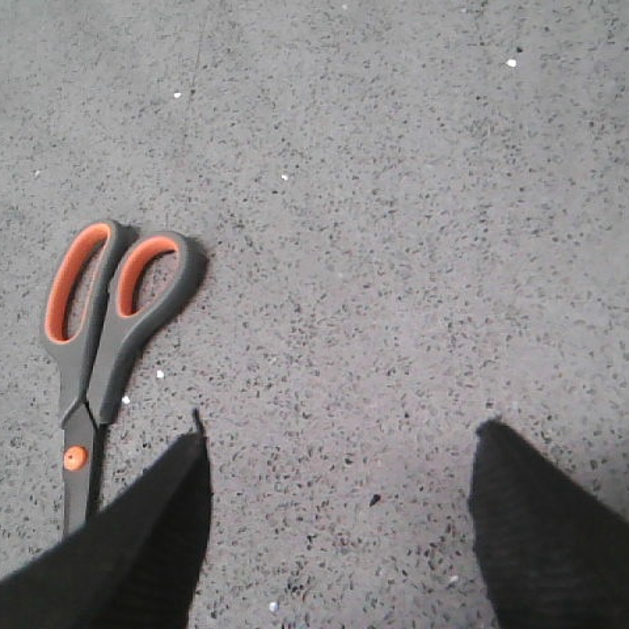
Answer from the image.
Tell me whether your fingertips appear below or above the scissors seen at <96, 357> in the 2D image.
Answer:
below
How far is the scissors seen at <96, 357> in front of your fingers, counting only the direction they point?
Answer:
around 0.167 meters
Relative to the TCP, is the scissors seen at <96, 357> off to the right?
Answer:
no
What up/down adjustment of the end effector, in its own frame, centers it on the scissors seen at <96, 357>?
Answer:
down: 0.055 meters
